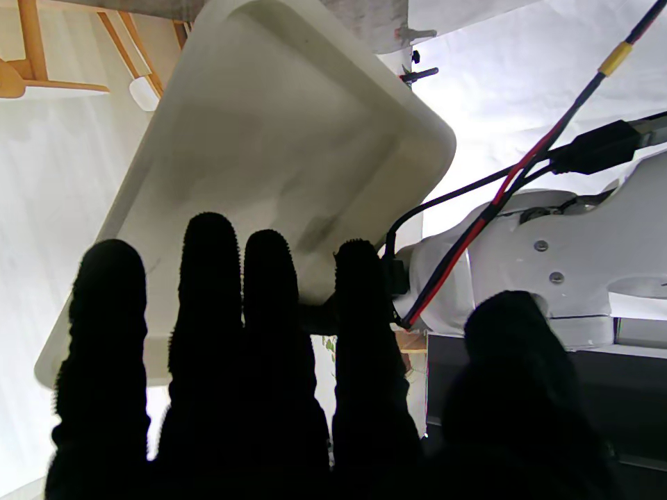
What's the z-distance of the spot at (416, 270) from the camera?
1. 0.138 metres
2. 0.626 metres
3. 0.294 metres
3
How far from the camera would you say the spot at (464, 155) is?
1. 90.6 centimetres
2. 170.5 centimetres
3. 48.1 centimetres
2
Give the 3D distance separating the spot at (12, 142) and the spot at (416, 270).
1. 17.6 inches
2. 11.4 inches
1
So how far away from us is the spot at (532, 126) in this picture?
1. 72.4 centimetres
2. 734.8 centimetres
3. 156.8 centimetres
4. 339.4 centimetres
3
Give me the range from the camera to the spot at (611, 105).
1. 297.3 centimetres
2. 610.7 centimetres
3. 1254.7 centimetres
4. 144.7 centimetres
4
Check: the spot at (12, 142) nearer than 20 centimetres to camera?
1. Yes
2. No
2
